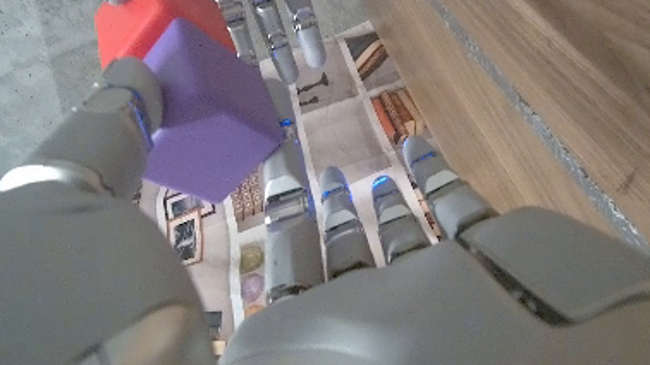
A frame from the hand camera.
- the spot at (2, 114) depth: 95.1 centimeters.
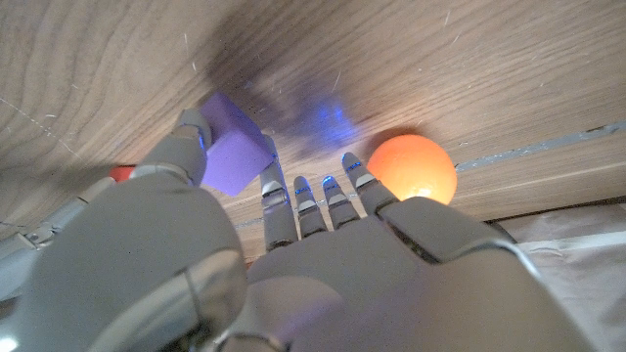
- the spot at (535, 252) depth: 35.5 centimeters.
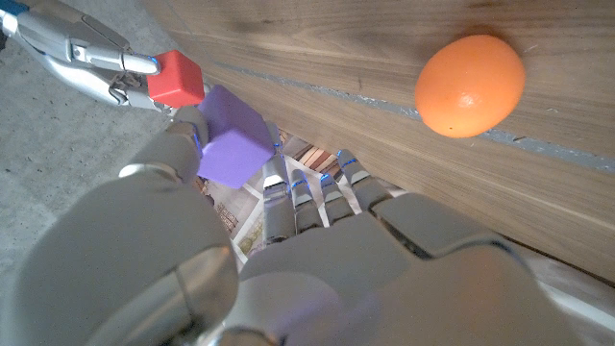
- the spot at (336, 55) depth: 30.1 centimeters.
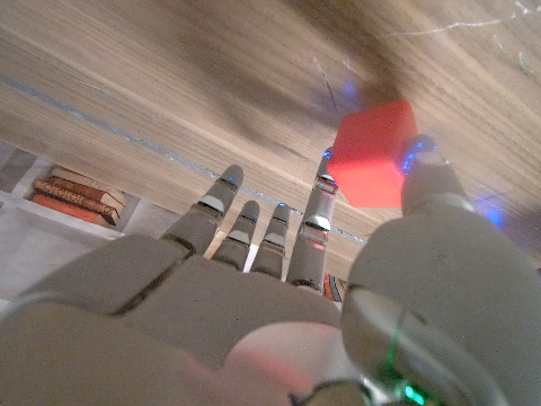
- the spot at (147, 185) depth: 45.1 centimeters.
